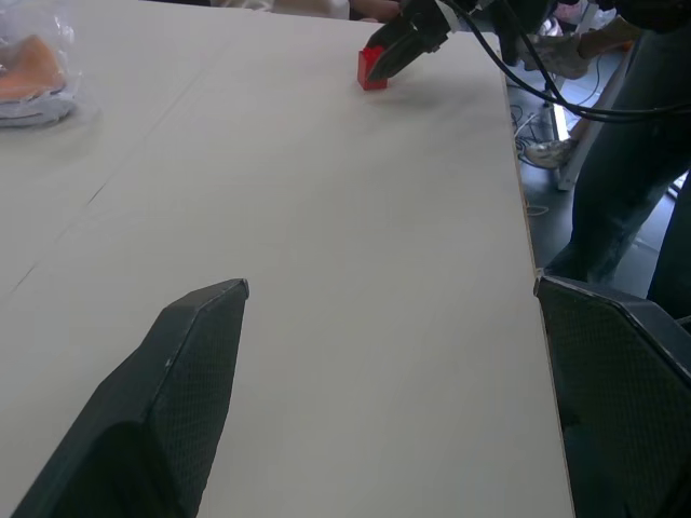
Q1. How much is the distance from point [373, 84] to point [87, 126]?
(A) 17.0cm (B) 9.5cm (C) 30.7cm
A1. (C)

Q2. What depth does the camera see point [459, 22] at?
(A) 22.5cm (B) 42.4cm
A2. (B)

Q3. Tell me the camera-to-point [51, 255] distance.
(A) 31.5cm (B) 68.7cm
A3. (A)

